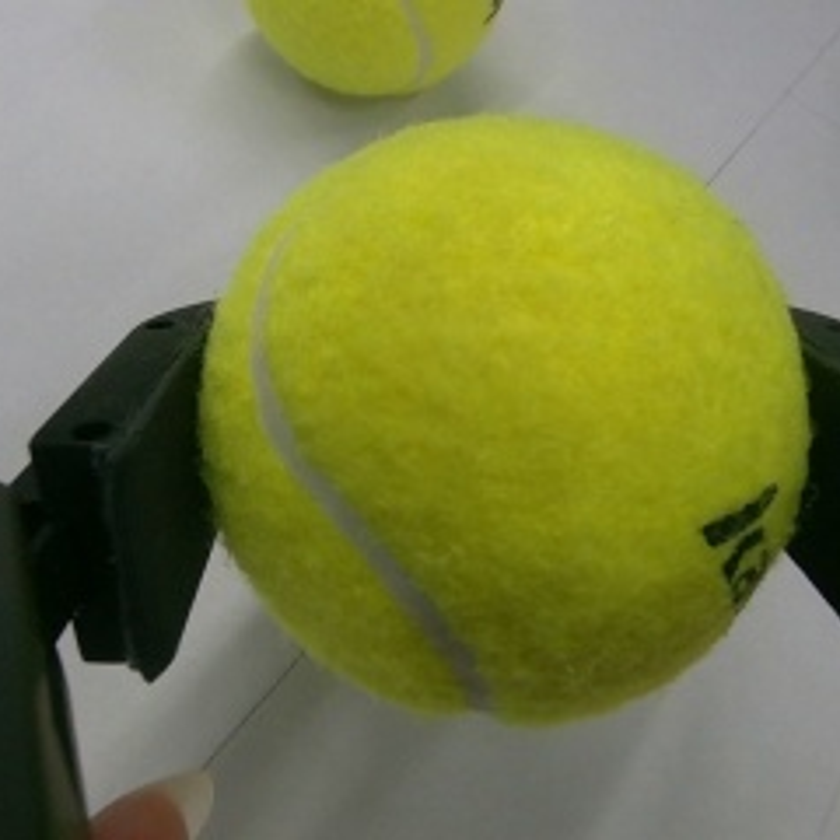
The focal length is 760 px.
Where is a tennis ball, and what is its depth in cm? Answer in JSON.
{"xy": [505, 404], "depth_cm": 5.3}
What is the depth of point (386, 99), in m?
0.199
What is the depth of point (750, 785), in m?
0.136
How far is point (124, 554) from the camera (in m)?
0.073
